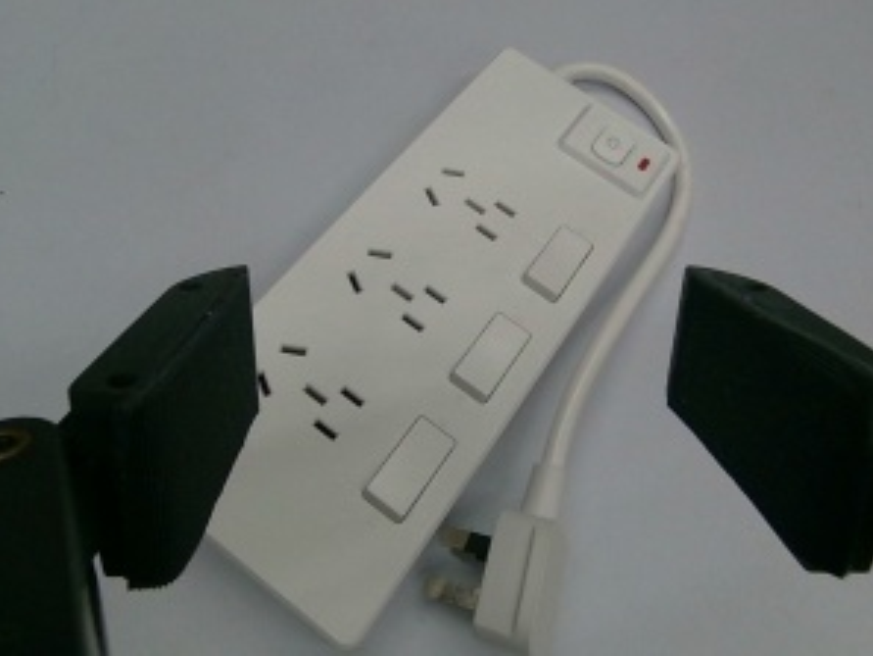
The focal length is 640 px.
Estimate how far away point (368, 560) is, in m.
0.173
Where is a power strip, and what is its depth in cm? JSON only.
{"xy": [415, 319], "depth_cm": 20.5}
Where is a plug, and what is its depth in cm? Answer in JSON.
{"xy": [512, 601], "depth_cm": 16.6}
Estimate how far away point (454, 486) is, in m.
0.185
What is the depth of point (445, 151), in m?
0.234
